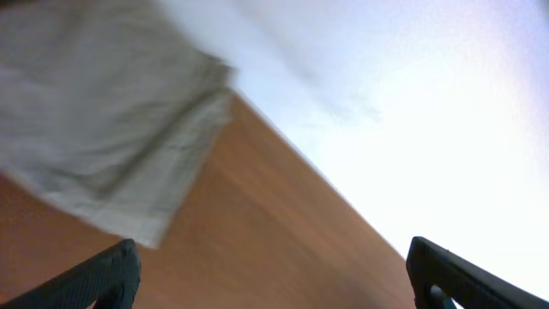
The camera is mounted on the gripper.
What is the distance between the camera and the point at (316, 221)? About 52.1 centimetres from the camera.
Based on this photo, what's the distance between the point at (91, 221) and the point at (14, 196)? Roughly 7.2 centimetres in a straight line.
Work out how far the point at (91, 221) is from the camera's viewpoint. About 28.4 centimetres from the camera.
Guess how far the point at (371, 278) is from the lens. The point at (371, 278) sits about 56.5 centimetres away.
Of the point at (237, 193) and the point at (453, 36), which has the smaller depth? The point at (453, 36) sits closer.
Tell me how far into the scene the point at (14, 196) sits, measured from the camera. It's roughly 26.7 centimetres from the lens.
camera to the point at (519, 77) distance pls The camera is 33.3 centimetres from the point at (519, 77).
